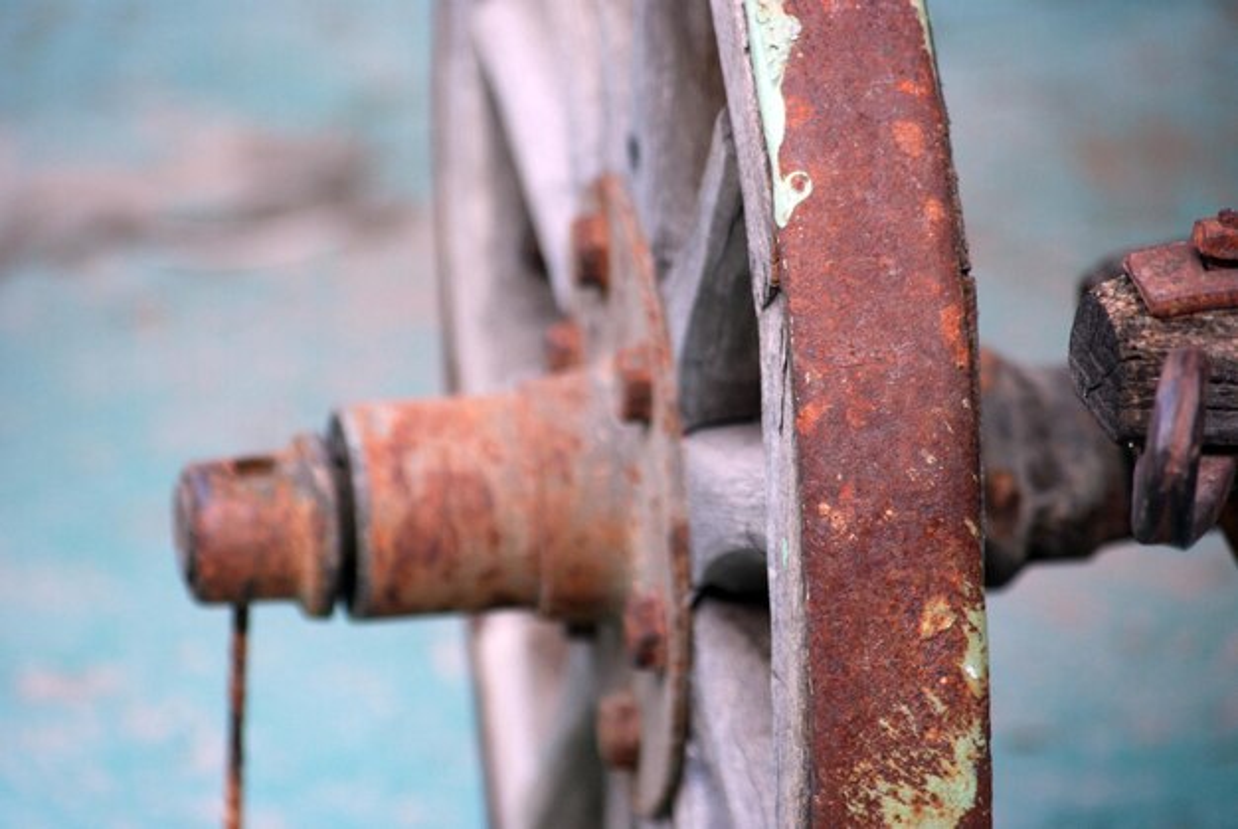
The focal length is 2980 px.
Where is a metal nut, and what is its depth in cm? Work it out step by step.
Pixel: (592, 252)
Endpoints: (588, 214), (594, 287)
Size in pixels = sqrt((594 - 588)**2 + (287 - 214)**2) = 73 px
Actual size ~ 2.4 cm
Distance = focal length * actual size / size in pixels = 2980 * 2.4 / 73 = 98.0 cm
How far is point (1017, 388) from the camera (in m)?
1.05
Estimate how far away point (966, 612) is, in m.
0.73
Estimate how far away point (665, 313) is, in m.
0.91
